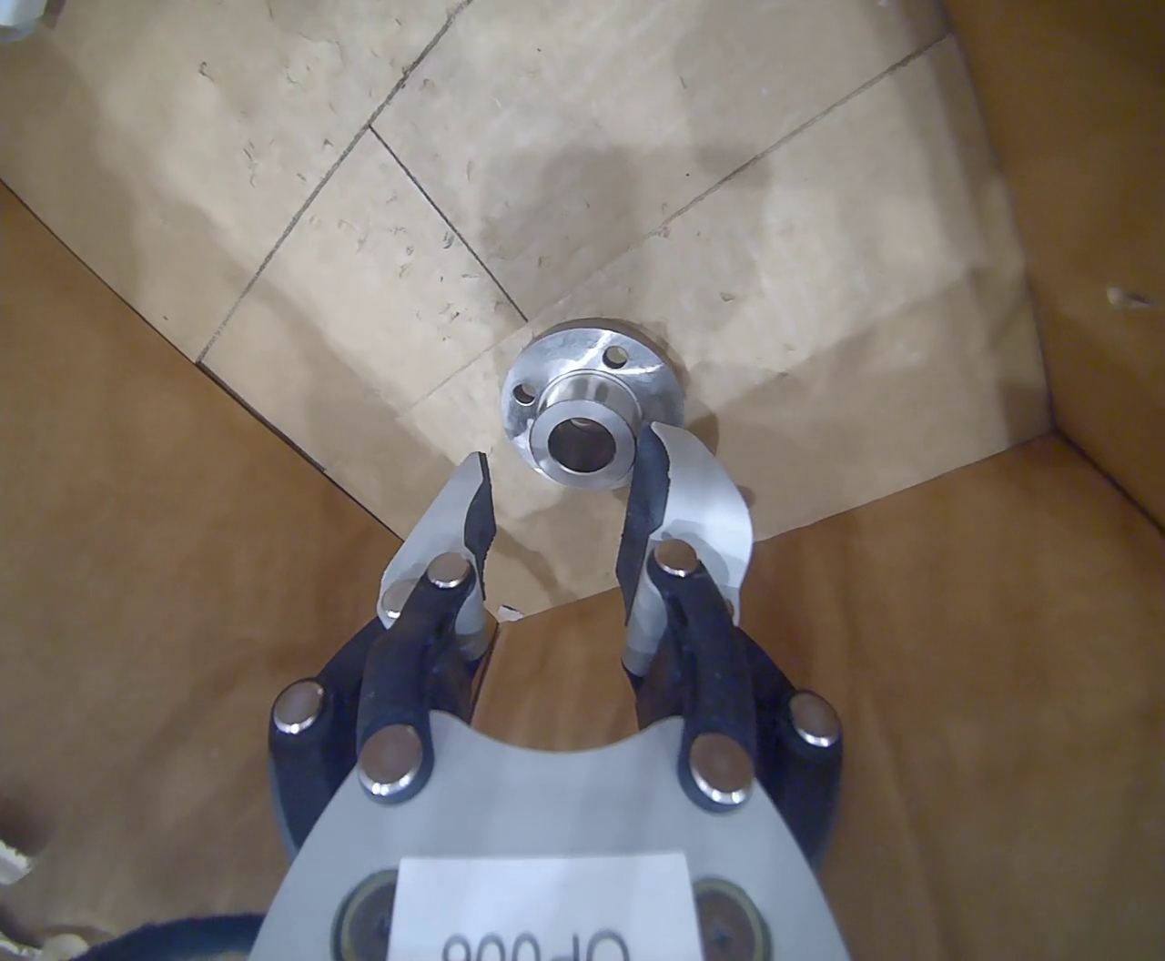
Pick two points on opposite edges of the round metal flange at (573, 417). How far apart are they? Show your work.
True span: about 5.0 cm
Endpoints: (530, 463), (648, 339)
Span in pixels = sqrt((648 - 530)^2 + (463 - 339)^2) = 171 px
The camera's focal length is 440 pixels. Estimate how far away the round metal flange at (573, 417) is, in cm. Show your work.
Distance = focal length * true span / span in pixels = 440 * 5.0 / 171 = 12.9 cm
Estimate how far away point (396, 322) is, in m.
0.14
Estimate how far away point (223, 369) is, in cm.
15.9
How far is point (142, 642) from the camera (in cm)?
11.7
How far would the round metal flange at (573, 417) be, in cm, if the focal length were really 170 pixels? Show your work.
Distance = focal length * true span / span in pixels = 170 * 5.0 / 171 = 5.0 cm
